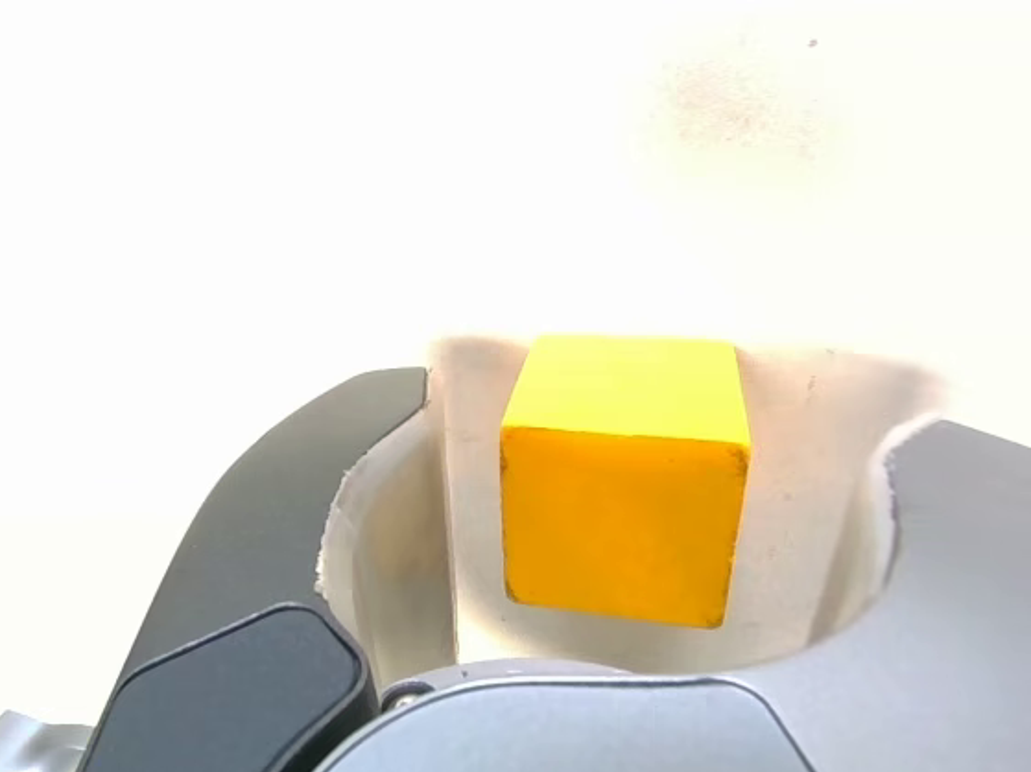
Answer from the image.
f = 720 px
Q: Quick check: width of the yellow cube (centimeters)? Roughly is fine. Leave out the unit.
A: 4
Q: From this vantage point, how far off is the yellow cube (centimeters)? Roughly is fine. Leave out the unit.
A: 11
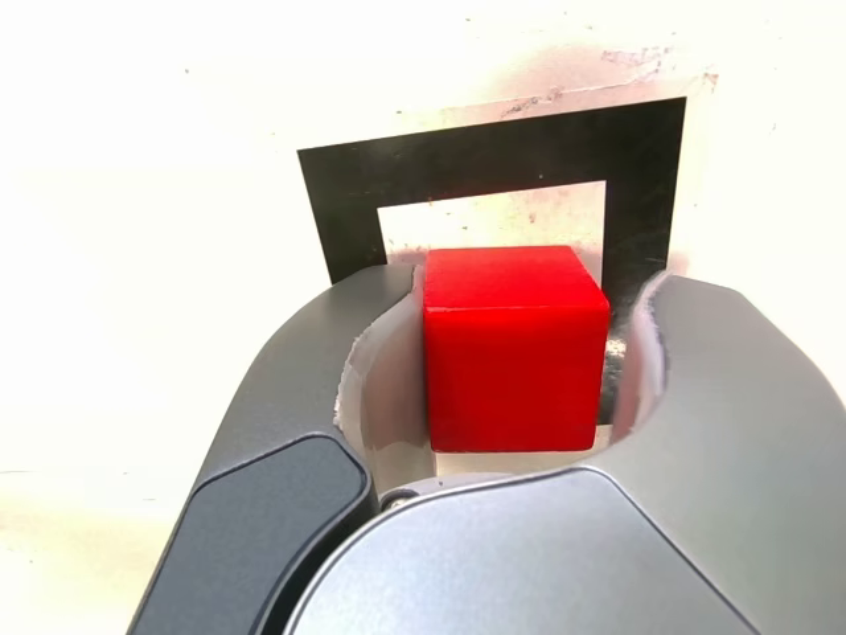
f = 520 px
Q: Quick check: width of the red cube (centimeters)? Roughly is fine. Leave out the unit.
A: 4
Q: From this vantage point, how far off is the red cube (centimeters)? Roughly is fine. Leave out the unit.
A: 11
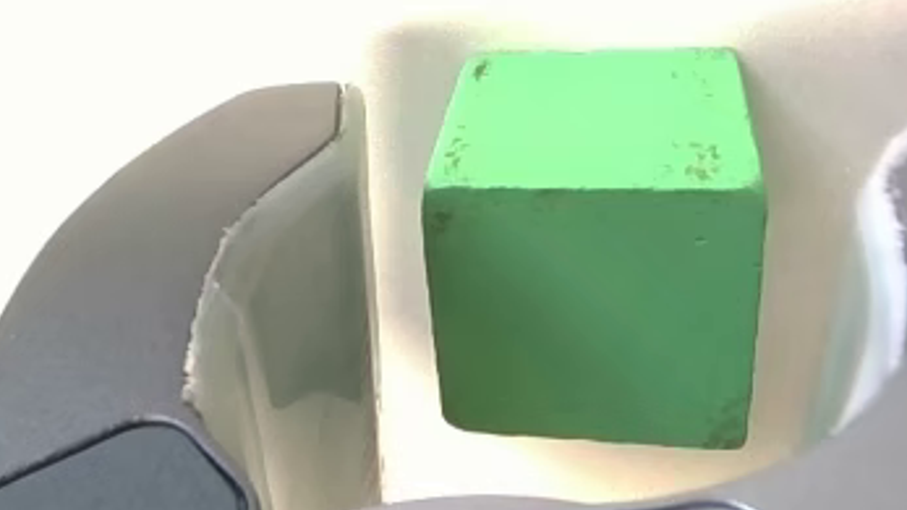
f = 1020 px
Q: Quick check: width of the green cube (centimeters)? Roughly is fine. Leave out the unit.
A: 4
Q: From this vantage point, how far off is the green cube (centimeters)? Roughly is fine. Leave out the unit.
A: 11
